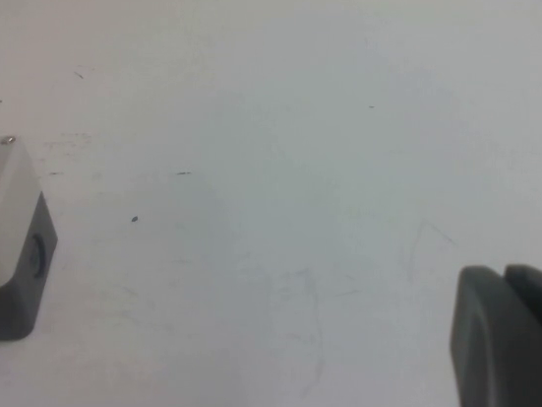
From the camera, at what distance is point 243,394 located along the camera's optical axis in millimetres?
250

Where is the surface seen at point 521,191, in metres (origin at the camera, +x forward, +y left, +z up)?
(0.342, -0.143, 0.007)

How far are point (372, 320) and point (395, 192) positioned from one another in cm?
9.4

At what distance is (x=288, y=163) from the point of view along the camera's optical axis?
367 millimetres

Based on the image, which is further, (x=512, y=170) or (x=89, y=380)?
(x=512, y=170)

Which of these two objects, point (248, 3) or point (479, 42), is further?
point (248, 3)

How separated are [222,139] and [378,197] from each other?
0.111 m

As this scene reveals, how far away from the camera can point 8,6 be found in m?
0.557

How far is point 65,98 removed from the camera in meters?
0.431

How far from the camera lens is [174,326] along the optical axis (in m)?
0.277

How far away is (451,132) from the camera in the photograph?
15.27 inches

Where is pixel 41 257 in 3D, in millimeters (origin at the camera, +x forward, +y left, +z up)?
(289, 110, -26)

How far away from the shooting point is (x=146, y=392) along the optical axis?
252 mm

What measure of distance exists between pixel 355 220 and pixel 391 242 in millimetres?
24

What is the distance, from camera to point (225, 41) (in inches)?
19.43

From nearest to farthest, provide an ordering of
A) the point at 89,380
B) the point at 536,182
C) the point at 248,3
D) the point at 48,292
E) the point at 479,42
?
the point at 89,380, the point at 48,292, the point at 536,182, the point at 479,42, the point at 248,3

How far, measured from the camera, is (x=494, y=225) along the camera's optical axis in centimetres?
32.2

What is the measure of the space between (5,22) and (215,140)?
0.894 feet

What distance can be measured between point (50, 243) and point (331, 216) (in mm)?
149

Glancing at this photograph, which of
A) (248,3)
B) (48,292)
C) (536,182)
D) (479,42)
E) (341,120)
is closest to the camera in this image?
(48,292)

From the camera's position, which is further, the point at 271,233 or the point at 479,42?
the point at 479,42

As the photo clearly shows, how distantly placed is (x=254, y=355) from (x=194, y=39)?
0.316 metres

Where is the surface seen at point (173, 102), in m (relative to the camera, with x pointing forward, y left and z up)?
(0.423, 0.069, 0.072)
